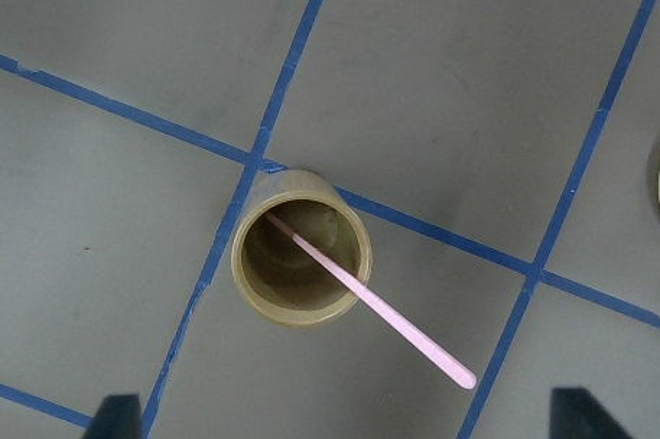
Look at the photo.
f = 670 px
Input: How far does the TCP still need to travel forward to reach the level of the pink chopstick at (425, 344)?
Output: Still 0.173 meters.
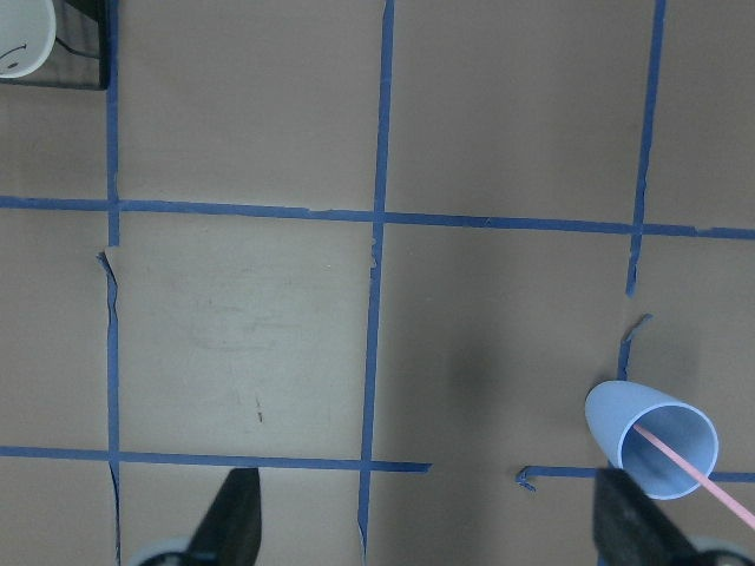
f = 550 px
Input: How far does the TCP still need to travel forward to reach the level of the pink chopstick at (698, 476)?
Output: Still 0.221 meters.
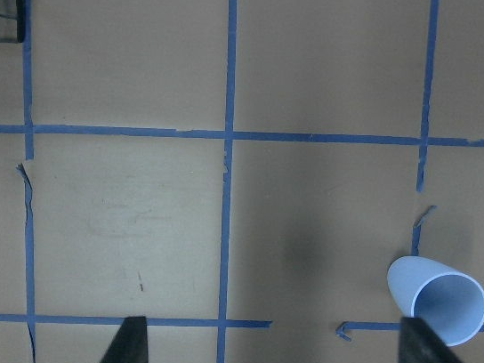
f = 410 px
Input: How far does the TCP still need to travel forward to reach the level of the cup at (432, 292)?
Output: Still 0.337 meters.
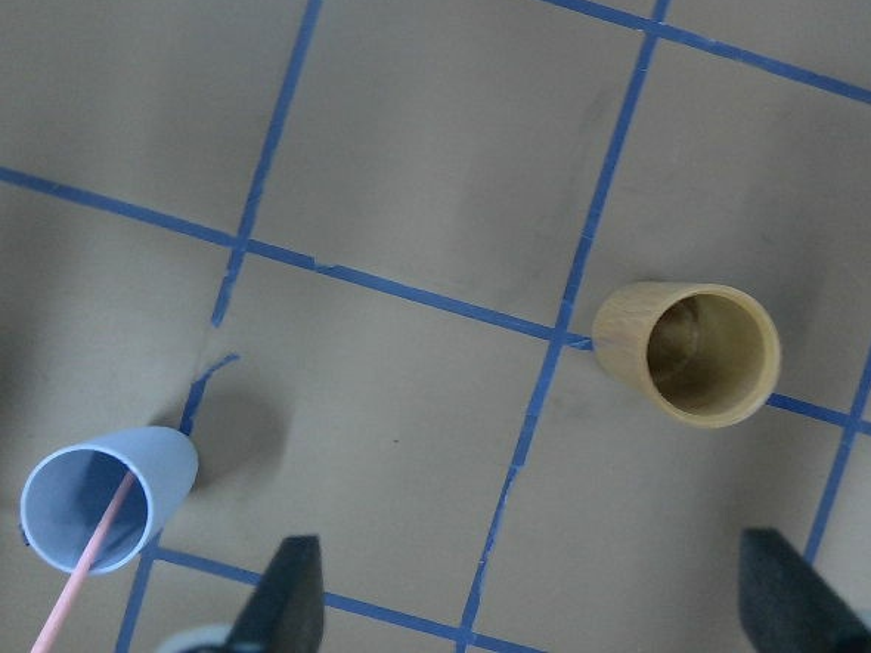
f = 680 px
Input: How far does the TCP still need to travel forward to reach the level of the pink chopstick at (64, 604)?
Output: Still 0.214 meters.
